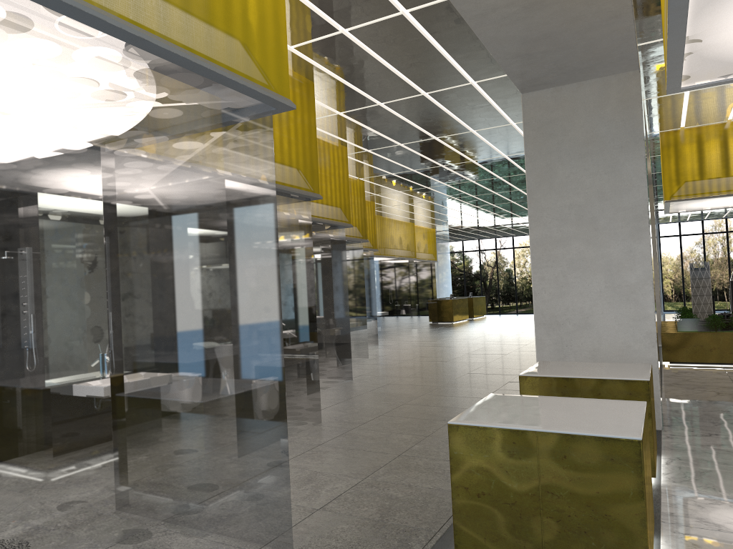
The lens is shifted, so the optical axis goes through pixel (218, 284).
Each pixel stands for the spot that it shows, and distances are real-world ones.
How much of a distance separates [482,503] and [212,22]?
13.7ft

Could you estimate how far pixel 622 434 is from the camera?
4261 mm

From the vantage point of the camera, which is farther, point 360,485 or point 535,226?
point 535,226

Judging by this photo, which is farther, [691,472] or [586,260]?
[586,260]

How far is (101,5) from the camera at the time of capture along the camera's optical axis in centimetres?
357

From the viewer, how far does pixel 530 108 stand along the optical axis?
32.7ft

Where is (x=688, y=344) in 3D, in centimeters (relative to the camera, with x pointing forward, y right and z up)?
(1532, 1179, -153)

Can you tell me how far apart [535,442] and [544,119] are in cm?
719

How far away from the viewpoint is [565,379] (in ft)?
23.0

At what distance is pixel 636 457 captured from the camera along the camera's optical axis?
13.6 ft

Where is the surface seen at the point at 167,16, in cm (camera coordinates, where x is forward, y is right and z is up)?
(406, -33, 178)

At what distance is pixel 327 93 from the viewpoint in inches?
442

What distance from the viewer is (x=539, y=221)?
9908 mm

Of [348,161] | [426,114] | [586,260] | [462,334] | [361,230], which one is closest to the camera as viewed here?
[586,260]

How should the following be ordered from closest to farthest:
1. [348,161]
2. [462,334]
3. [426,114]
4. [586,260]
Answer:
[586,260]
[426,114]
[348,161]
[462,334]

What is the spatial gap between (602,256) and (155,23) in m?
8.44

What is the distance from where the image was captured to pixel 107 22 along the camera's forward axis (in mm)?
3559

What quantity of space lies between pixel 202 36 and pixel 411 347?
21039 mm

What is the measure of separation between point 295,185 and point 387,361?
10862 millimetres

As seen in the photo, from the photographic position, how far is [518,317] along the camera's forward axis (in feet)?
135

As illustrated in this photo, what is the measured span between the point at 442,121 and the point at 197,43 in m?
10.6

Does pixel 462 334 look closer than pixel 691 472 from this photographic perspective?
No

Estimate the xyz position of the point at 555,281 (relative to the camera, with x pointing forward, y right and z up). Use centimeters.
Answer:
(978, 540, 4)
